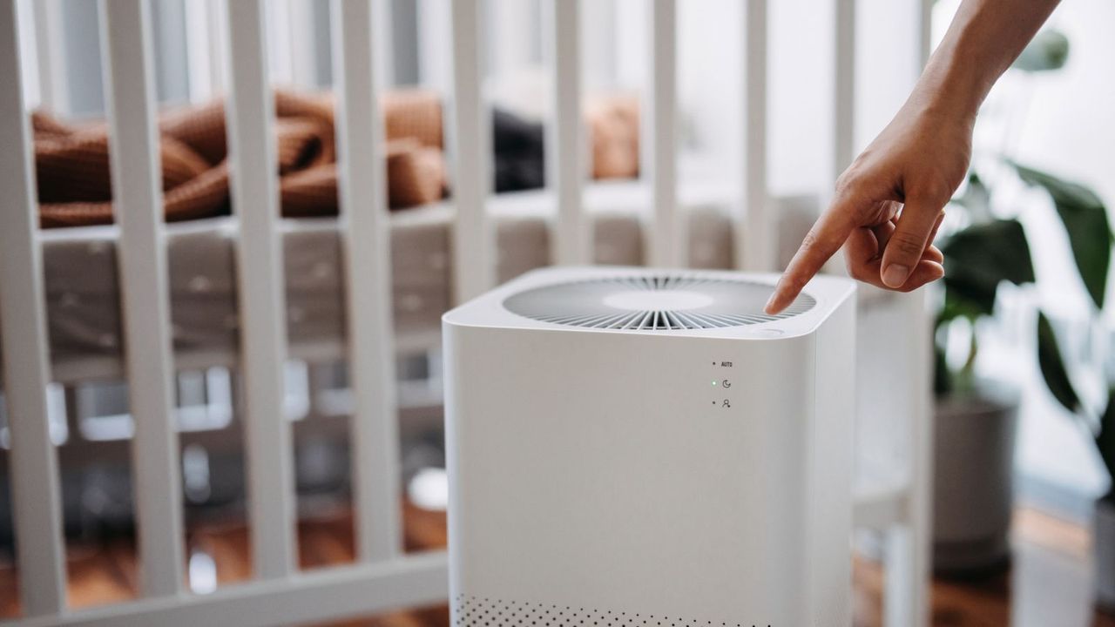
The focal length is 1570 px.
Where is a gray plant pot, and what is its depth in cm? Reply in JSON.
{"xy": [974, 480], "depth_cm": 179.8}
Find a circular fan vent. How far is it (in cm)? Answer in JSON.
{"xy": [652, 304], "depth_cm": 117.8}
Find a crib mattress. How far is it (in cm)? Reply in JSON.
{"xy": [321, 274], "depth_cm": 144.7}
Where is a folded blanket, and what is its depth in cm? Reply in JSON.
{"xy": [209, 161], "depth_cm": 157.7}
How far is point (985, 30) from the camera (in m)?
1.097
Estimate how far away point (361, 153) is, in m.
1.400
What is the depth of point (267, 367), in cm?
139.8
